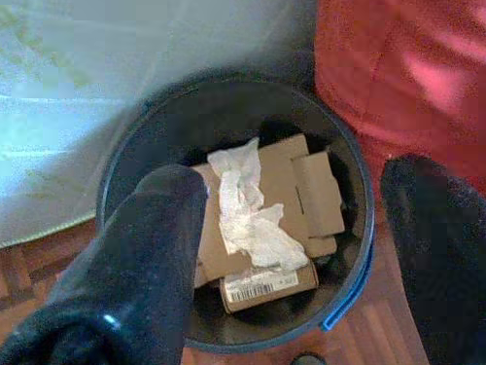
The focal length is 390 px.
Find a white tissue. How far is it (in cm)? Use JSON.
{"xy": [251, 232], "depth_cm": 53.2}
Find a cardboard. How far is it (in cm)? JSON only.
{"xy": [254, 288], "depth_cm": 51.1}
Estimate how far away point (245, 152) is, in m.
0.533
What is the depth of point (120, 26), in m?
0.308
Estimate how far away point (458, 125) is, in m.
0.377
